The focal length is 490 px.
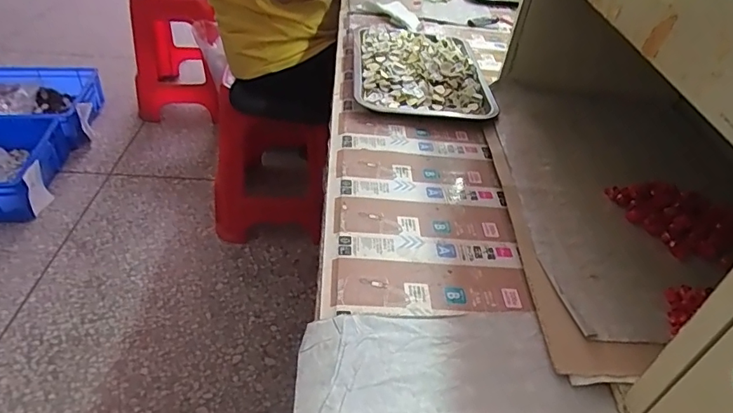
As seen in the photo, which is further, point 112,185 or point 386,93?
point 112,185

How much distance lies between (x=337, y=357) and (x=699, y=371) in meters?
0.252

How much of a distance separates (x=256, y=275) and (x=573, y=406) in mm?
1098

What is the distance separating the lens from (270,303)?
1.297 m

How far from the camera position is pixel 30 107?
1.998 m

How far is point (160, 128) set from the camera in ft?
6.579

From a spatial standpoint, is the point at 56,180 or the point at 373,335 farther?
the point at 56,180

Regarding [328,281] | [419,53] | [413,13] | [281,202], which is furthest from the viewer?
[281,202]

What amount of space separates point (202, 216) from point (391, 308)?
1.244 metres

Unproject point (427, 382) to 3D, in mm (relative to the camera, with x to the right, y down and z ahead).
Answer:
(49, 140, 390)

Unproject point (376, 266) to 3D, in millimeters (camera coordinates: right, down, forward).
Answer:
(10, 59, 480)

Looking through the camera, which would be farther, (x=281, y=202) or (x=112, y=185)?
(x=112, y=185)

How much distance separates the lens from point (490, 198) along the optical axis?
0.580 meters

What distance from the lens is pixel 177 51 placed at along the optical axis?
234.7cm

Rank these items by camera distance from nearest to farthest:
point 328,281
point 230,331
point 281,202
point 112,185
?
point 328,281 < point 230,331 < point 281,202 < point 112,185

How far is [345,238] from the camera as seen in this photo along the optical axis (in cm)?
50.5

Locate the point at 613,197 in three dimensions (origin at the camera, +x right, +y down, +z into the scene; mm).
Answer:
(287, -10, 570)

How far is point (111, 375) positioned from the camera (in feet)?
3.729

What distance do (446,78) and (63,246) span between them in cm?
126.4

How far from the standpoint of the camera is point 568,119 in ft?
2.332

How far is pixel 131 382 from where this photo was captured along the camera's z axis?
3.690 ft

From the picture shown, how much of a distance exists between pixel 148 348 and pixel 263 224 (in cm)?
44.9

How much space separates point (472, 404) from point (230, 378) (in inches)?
34.93
